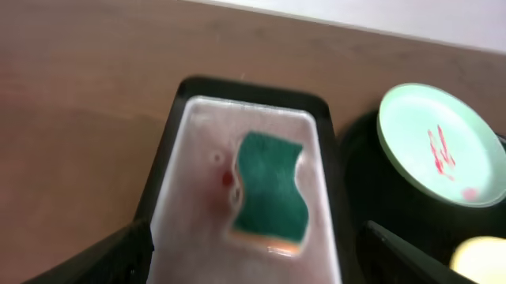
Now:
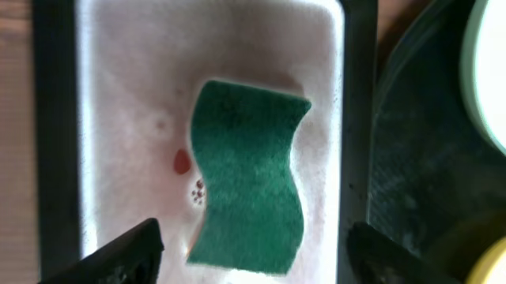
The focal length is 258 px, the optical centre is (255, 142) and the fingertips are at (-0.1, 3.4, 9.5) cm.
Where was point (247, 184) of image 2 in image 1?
[272, 181]
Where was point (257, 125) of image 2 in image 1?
[276, 152]
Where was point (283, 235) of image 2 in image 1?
[294, 215]
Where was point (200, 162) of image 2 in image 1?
[243, 169]
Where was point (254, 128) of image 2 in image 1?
[275, 153]
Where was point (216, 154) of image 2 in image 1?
[253, 164]
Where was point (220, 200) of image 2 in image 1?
[254, 191]
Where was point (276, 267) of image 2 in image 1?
[293, 235]
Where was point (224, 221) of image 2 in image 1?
[257, 204]
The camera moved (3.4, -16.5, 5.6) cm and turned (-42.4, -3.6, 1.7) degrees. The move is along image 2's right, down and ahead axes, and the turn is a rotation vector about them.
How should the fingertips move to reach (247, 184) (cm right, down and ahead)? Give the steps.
Same point in image 1: (272, 181)
Lens distortion: small
Corrected for the turn = (272, 181) rotated by (42.4, 3.6, -1.7) degrees = (292, -32)
Shift in y = -32 − 184 = -216 px
Pixels from centre = -32 − 142 = -174 px
Depth = (focal length × move down − pixels from centre × move ahead) ÷ shift = (258 × (-16.5) − (-174) × 5.6) ÷ (-216) = (-4257 − (-974.4)) ÷ (-216) = -3282.6 ÷ (-216) = 15.2 cm
Right of the camera = (x − centre x) × depth ÷ focal length = (247 − 255) × 15.2 ÷ 258 = -0.5 cm
Down from the camera = (y − centre y) × depth ÷ focal length = (184 − 142) × 15.2 ÷ 258 = 2.5 cm
Offset = (right, down, depth) − fingertips = (-0.5, 2.5, 15.2) − (-0.1, 3.4, 9.5) = (-0.4, -0.9, 5.7) cm
Is that point where the fingertips would close? no
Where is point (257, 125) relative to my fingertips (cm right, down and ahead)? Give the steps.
Same point in image 1: (276, 152)
Lens distortion: small
Corrected for the turn = (276, 152) rotated by (42.4, 3.6, -1.7) degrees = (299, -78)
Shift in y = -78 − 125 = -203 px
Pixels from centre = -78 − 142 = -220 px
Depth = (focal length × move down − pixels from centre × move ahead) ÷ shift = (258 × (-16.5) − (-220) × 5.6) ÷ (-203) = (-4257 − (-1232)) ÷ (-203) = -3025 ÷ (-203) = 14.9 cm
Right of the camera = (x − centre x) × depth ÷ focal length = (257 − 255) × 14.9 ÷ 258 = 0.1 cm
Down from the camera = (y − centre y) × depth ÷ focal length = (125 − 142) × 14.9 ÷ 258 = -1.0 cm
Offset = (right, down, depth) − fingertips = (0.1, -1.0, 14.9) − (-0.1, 3.4, 9.5) = (0.2, -4.4, 5.4) cm
Is that point where the fingertips would close? no
